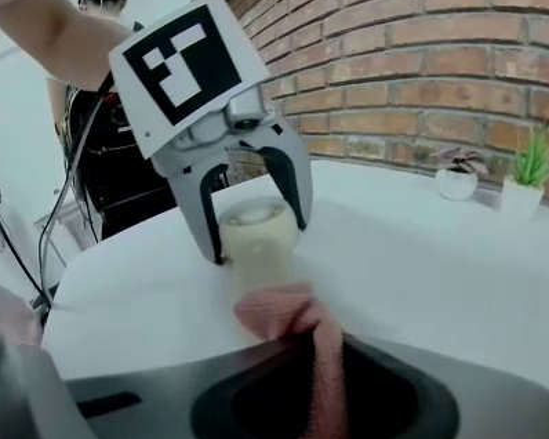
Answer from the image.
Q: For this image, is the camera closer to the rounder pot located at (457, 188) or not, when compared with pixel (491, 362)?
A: nope
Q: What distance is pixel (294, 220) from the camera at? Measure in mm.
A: around 204 millimeters
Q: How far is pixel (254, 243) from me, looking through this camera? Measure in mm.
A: around 174 millimeters
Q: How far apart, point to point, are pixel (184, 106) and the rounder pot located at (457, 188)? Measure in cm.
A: around 31.1 centimeters
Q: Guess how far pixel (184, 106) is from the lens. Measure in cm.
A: around 11.9 centimeters
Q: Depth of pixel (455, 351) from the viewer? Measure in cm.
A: around 7.4 centimeters
